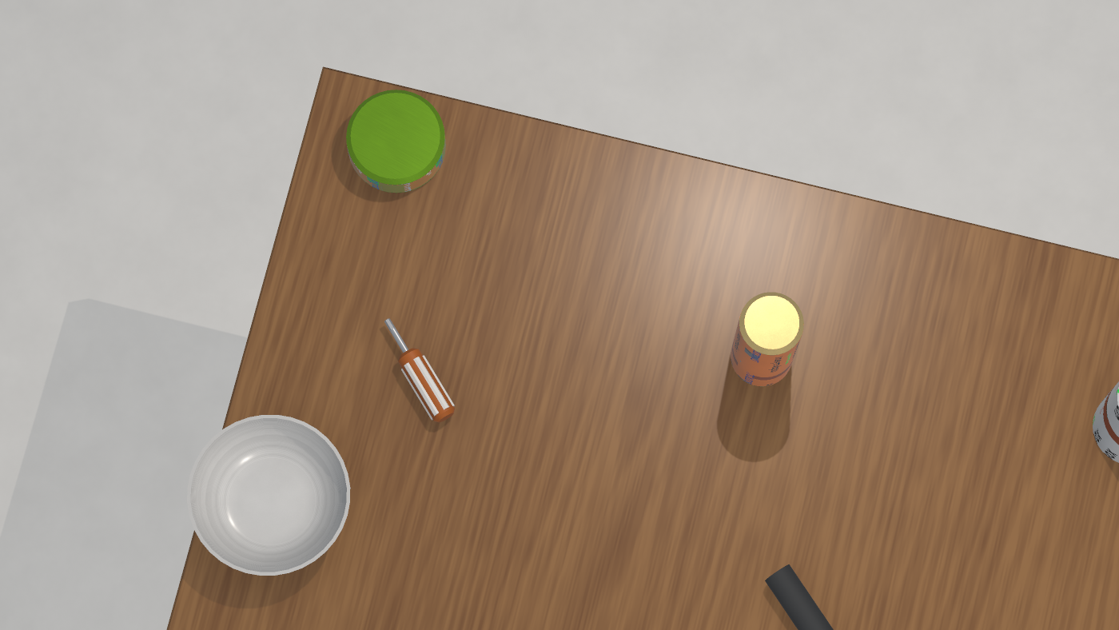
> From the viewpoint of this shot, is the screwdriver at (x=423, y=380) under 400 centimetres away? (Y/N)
Y
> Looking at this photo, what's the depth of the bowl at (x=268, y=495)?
Its depth is about 277 centimetres.
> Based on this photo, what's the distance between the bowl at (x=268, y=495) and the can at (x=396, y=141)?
It comes to 32 centimetres.
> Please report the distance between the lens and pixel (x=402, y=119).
That's 281 centimetres.
